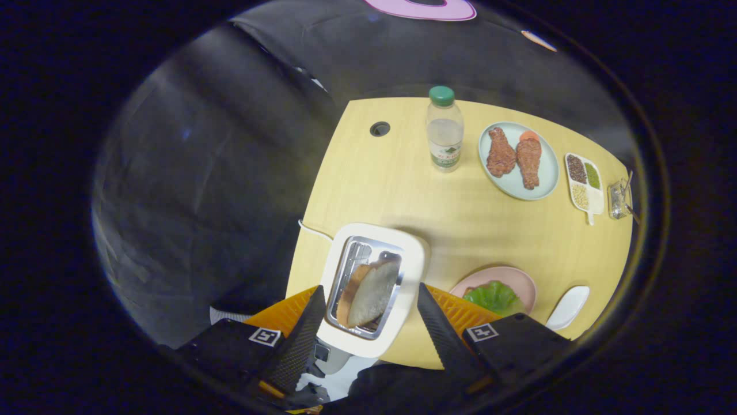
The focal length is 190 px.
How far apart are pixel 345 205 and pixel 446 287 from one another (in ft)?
1.034

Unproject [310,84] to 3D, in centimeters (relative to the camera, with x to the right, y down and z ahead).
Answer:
(-23.3, -55.0, 50.3)

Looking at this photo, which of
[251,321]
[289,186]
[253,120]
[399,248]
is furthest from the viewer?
[289,186]

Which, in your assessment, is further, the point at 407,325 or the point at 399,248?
the point at 407,325

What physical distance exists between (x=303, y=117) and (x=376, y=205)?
0.484m

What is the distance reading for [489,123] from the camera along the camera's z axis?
1.218 feet

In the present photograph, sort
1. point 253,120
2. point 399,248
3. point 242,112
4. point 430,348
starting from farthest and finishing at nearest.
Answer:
point 253,120
point 242,112
point 430,348
point 399,248

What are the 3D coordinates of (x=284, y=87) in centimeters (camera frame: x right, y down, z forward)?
(-30.1, -49.1, 44.0)

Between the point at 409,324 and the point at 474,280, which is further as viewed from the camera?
the point at 409,324

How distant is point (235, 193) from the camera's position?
1.582ft

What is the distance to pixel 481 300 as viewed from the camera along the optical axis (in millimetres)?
282

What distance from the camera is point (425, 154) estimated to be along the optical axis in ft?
1.364

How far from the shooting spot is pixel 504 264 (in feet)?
0.985

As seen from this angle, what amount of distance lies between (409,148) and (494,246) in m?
0.325

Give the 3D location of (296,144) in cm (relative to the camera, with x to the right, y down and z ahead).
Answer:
(-28.1, -29.5, 60.3)

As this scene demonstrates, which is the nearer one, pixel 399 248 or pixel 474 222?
pixel 399 248

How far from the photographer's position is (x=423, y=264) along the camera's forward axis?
8.05 inches

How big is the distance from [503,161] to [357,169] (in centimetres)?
35.3

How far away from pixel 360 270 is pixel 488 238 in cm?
28.2

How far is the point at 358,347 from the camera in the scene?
20.1 centimetres

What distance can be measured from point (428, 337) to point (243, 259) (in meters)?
0.672

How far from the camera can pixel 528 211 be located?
0.302 meters

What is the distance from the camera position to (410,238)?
21.3 centimetres
